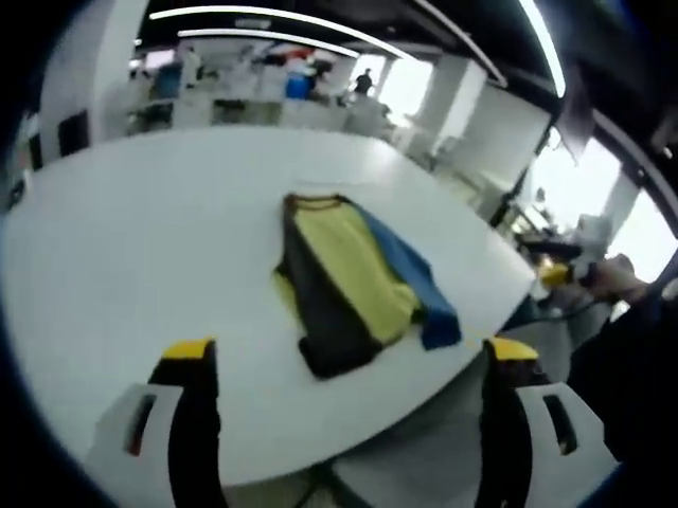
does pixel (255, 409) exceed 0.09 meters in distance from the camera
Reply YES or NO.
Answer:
YES
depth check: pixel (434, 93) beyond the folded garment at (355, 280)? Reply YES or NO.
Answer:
YES
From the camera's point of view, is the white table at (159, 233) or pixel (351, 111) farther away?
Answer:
pixel (351, 111)
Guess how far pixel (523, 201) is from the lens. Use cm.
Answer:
88.3 centimeters
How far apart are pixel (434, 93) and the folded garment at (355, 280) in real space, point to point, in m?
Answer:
4.899 meters
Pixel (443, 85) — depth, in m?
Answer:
3.354 meters
